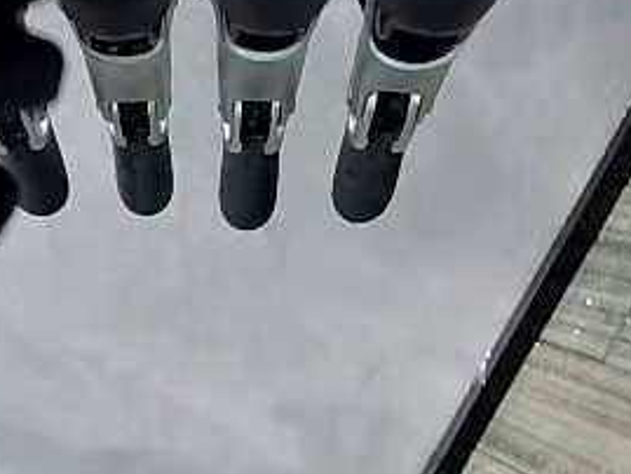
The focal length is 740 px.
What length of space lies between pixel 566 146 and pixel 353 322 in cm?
26.2

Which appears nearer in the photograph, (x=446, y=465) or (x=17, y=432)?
(x=17, y=432)

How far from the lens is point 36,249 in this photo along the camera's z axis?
44.5 cm

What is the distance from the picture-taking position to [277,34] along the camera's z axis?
14.7cm

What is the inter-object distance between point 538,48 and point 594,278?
0.232 meters

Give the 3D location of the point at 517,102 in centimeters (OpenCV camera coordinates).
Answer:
(16.0, -10.6, 68.5)

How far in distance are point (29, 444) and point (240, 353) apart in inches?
6.80

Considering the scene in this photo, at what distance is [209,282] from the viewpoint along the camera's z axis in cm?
53.0

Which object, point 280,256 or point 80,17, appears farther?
point 280,256

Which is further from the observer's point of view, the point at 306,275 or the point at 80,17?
the point at 306,275

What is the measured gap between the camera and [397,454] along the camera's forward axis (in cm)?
70.2

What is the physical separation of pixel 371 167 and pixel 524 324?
62.9 centimetres

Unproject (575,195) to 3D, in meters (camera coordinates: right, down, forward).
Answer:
(0.237, -0.032, 0.767)

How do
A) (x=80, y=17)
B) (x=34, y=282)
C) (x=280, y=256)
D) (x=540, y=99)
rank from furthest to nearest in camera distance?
(x=540, y=99), (x=280, y=256), (x=34, y=282), (x=80, y=17)

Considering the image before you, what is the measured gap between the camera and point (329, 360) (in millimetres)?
620

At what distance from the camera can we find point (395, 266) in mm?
642

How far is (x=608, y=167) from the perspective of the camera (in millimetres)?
788

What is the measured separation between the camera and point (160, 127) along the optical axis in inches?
6.82

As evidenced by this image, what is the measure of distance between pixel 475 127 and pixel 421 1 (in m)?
0.560

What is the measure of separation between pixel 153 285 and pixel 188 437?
0.422ft

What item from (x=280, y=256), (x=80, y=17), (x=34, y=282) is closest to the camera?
(x=80, y=17)

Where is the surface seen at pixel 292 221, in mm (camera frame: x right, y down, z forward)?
(-19, -11, 566)

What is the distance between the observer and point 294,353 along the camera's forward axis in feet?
1.950
